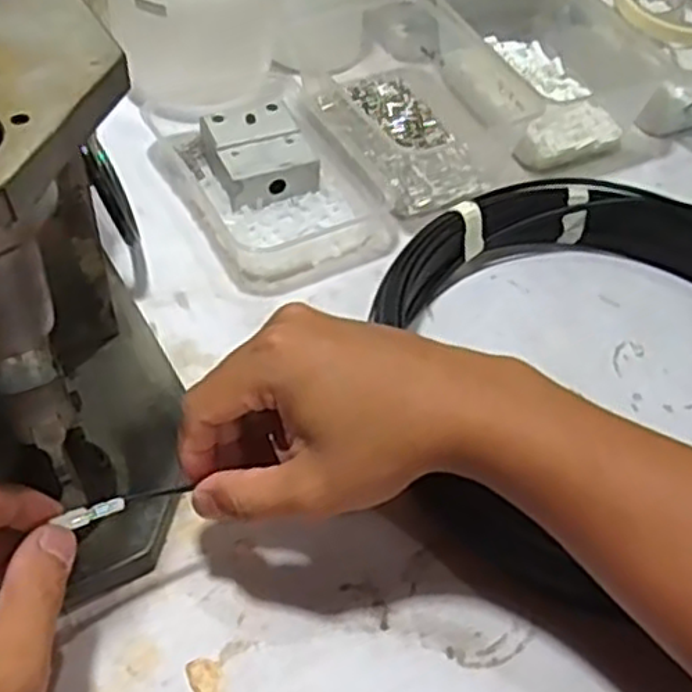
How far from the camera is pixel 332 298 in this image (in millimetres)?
527

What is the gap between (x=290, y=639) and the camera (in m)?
0.392

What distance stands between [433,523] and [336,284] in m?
0.174

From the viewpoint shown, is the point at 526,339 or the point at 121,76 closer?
the point at 121,76

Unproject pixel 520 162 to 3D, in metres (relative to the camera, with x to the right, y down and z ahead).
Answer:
(0.129, -0.135, 0.626)

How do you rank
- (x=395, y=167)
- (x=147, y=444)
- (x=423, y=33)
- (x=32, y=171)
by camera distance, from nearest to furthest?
(x=32, y=171)
(x=147, y=444)
(x=395, y=167)
(x=423, y=33)

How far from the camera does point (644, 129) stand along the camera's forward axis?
65.5 cm

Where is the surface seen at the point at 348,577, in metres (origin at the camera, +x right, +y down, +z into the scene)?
(0.001, 0.111, 0.414)

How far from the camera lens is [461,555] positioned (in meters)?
0.422

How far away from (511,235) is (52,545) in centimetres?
36.3

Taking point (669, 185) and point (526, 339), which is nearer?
point (526, 339)

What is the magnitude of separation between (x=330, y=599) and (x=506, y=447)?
12.8 cm

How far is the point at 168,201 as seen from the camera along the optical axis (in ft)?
1.914

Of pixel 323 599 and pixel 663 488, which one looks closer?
pixel 663 488

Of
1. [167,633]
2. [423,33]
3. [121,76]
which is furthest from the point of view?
[423,33]

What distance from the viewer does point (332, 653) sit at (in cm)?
38.9

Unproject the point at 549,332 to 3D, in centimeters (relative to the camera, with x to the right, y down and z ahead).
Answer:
(12.6, -0.9, 52.5)

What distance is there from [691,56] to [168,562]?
1.735 feet

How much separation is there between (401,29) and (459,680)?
508mm

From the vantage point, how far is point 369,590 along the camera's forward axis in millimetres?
410

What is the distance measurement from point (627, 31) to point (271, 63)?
0.276 m

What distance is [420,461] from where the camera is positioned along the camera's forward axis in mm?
346

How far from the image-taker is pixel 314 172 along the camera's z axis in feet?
1.904
